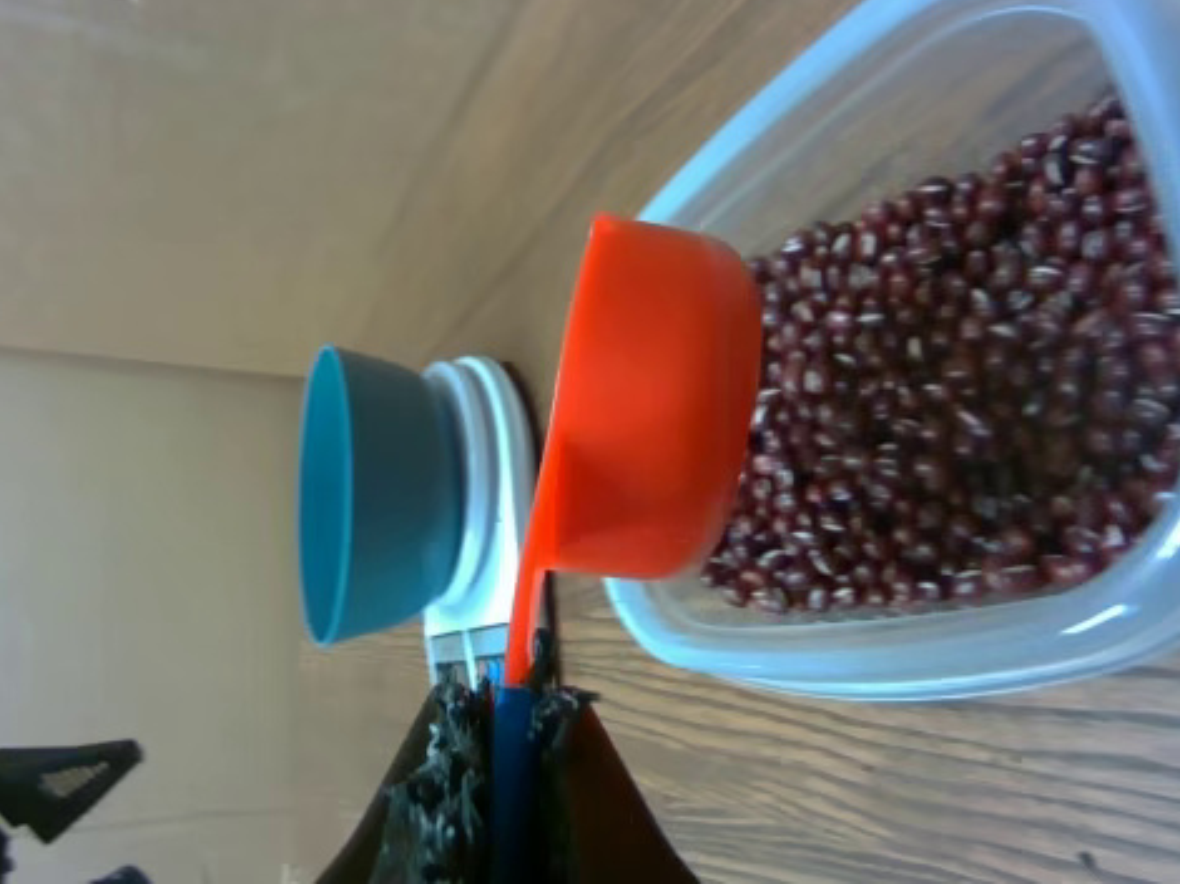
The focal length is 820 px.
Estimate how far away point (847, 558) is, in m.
0.186
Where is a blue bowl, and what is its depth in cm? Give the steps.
Position in the image: (380, 465)
Edges: (380, 360), (380, 629)
Size in pixels = 629 - 360 = 269 px
Actual size ≈ 13.9 cm
Depth = focal length * actual size / size in pixels = 820 * 13.9 / 269 = 42.4 cm
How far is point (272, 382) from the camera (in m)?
1.220
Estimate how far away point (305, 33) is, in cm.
53.0
